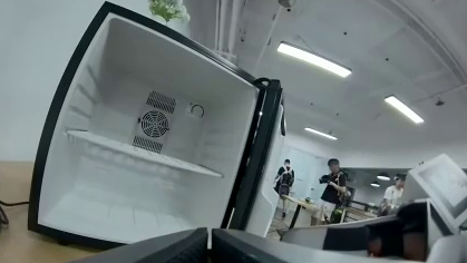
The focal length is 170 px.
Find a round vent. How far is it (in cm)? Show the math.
Pixel: (154, 123)
Edge pixels: (142, 129), (166, 117)
Size in the image = √((166 − 142)² + (129 − 117)²) = 27 px
Real size ≈ 8.3 cm
Distance from the camera = focal length × real size / size in the image = 170 × 8.3 / 27 = 52.3 cm
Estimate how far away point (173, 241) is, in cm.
8.3
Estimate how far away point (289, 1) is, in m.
1.518
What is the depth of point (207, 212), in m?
0.436
